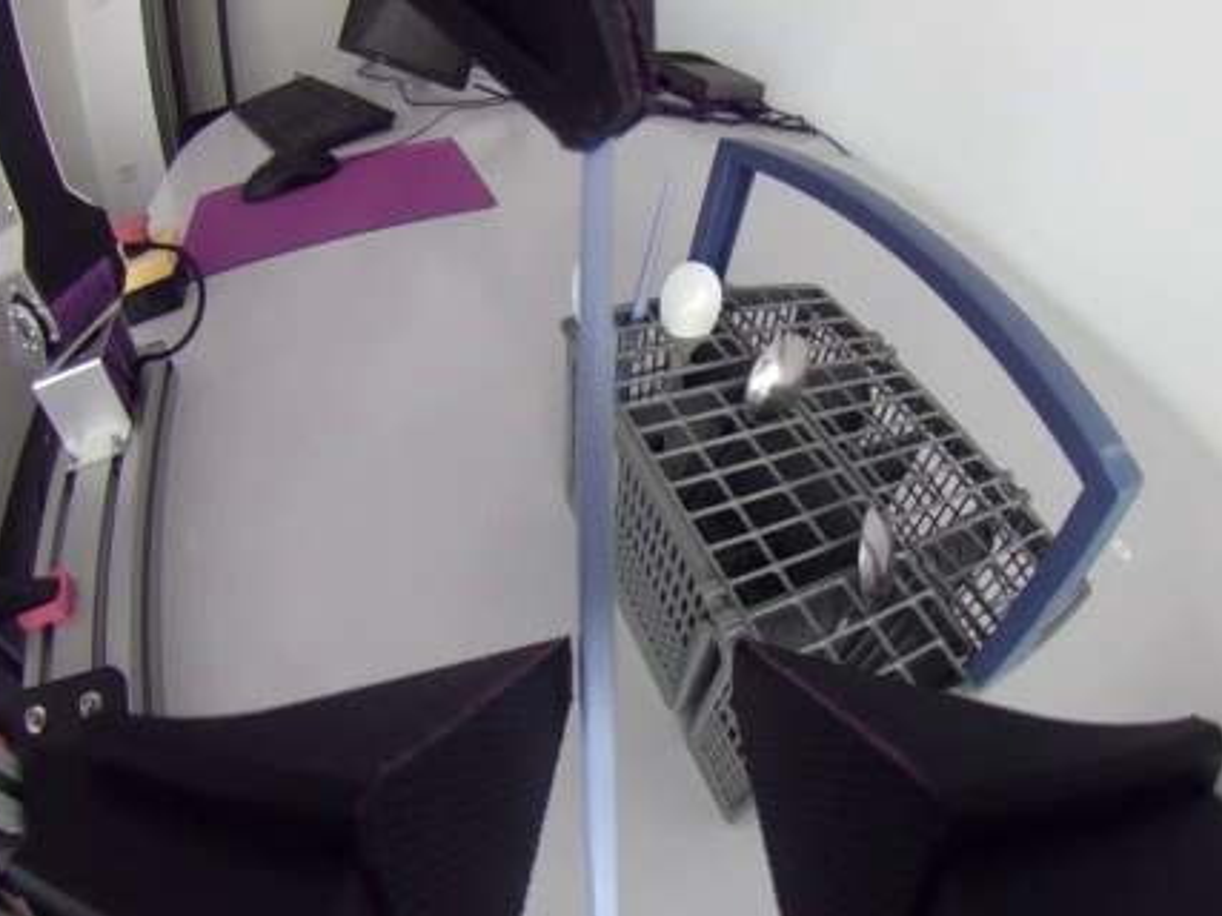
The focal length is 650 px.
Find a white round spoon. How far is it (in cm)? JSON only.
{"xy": [688, 296], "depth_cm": 27.5}
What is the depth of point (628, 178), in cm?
69.7
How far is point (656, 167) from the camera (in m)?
0.732
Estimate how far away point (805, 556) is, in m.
0.215
